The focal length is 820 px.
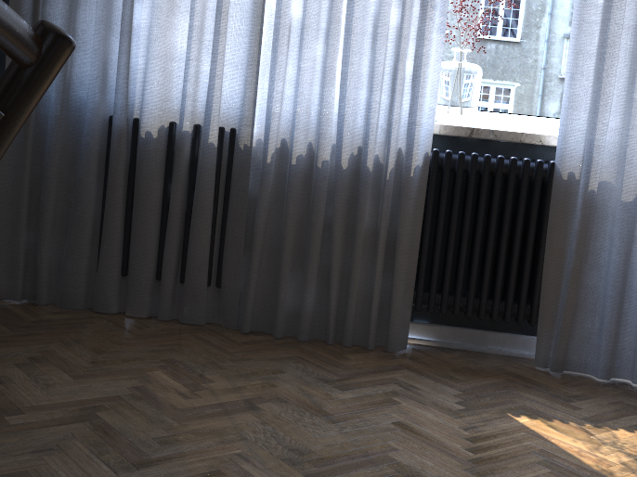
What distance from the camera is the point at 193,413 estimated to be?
7.10 ft

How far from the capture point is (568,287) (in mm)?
2863

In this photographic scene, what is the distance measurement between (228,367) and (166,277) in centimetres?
61

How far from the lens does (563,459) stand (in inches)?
82.4

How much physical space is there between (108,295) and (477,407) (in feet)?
4.75

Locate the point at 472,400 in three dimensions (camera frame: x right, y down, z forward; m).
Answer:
(0.47, 0.49, 2.51)

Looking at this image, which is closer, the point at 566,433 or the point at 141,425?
the point at 141,425

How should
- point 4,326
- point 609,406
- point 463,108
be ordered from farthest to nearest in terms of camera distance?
point 463,108 > point 4,326 > point 609,406

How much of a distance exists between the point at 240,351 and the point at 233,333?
0.23 m

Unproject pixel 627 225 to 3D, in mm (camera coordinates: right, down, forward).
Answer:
(1061, -46, 2812)

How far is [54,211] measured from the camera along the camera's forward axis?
123 inches

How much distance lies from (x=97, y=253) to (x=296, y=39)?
110 cm

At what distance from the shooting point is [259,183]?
9.70ft

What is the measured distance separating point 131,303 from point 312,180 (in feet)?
2.71

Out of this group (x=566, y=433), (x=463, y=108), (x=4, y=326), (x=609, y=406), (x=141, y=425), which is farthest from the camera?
(x=463, y=108)

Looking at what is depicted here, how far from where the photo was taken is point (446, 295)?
9.78 feet

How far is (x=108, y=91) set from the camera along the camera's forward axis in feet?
10.0

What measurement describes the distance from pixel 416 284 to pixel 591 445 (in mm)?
1067

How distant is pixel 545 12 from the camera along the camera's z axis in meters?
3.18

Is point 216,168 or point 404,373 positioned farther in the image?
point 216,168

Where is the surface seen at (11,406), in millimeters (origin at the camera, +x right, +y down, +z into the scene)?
(-767, 418, 2089)

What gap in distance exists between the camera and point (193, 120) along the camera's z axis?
303 centimetres

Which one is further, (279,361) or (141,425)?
(279,361)
